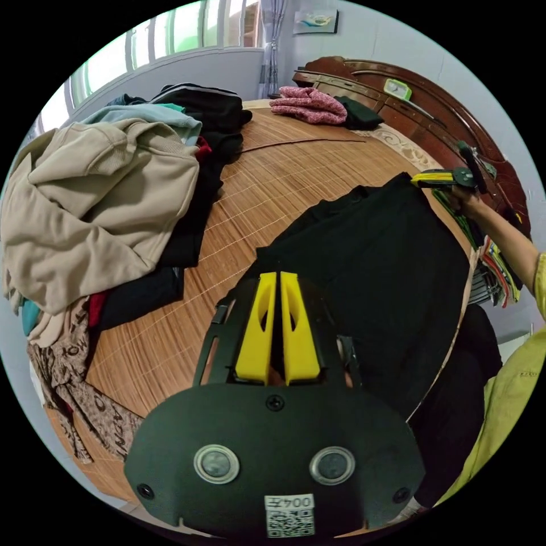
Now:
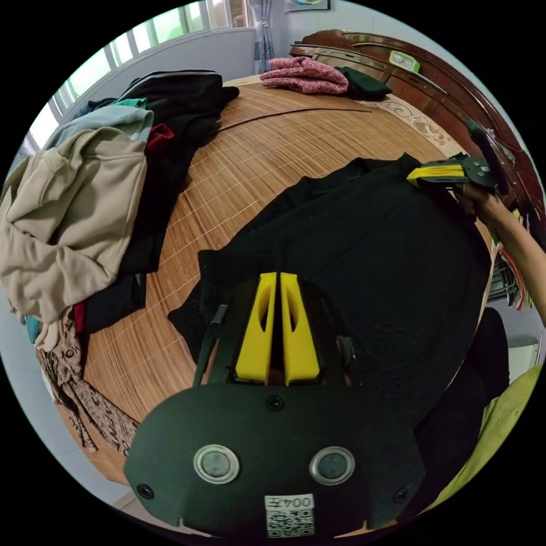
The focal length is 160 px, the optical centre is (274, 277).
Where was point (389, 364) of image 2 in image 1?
[398, 334]
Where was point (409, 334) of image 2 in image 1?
[408, 313]
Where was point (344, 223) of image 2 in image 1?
[354, 234]
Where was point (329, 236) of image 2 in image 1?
[345, 244]
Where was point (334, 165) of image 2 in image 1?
[341, 191]
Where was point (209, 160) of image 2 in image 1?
[237, 177]
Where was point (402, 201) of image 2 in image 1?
[393, 219]
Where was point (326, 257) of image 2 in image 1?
[345, 258]
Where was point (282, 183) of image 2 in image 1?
[304, 204]
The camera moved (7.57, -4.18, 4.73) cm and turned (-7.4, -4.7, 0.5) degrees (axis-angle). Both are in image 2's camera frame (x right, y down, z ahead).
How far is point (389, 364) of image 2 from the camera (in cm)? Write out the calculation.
Same point in image 1: (398, 334)
Lens distortion: too large to triangulate
Depth ≈ 14.7 cm
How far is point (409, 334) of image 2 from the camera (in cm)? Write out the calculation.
Same point in image 1: (408, 313)
Lens distortion: too large to triangulate
Depth ≈ 15.6 cm
